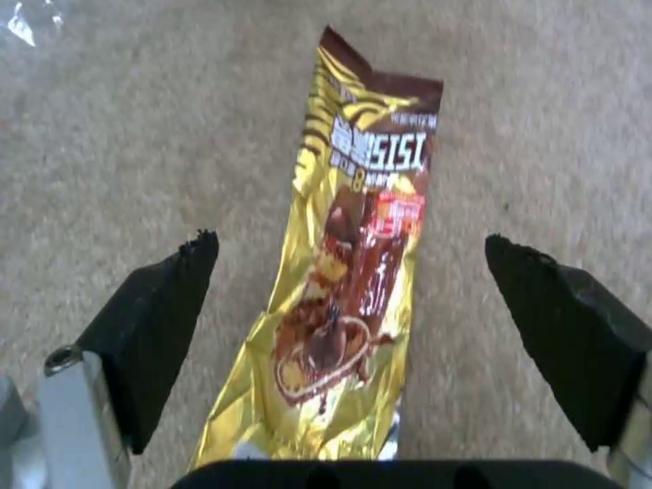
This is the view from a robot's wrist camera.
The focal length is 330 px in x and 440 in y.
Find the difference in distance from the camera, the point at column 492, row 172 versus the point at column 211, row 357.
6.3 centimeters

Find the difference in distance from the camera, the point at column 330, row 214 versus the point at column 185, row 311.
7.1 centimeters

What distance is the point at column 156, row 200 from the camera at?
19.0 centimeters

